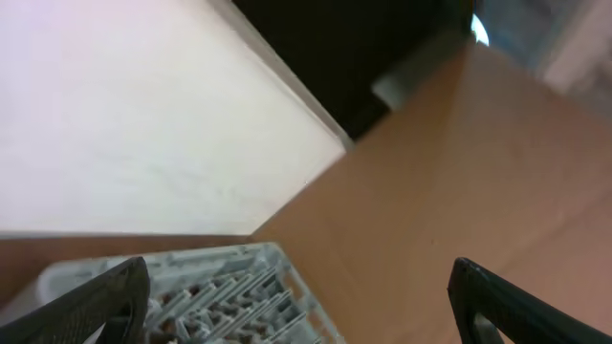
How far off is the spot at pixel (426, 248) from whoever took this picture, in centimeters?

68.1 cm

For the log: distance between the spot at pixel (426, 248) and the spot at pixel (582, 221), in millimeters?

288 mm

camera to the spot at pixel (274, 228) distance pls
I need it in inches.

32.8 in

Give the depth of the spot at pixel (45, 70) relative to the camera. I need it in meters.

0.268 m

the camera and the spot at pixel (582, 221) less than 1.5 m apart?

yes

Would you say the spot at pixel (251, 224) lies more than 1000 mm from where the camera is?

no

